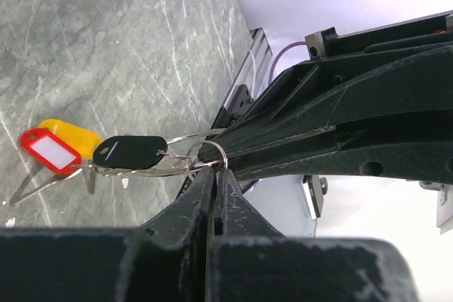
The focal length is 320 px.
The red-tagged key at (x=44, y=146) would vanish from the frame earliest under a pan in which direction, left or right? -> right
If this photo were printed as a transparency, would the red-tagged key at (x=44, y=146) appear on the left or right when viewed face-up? -> left
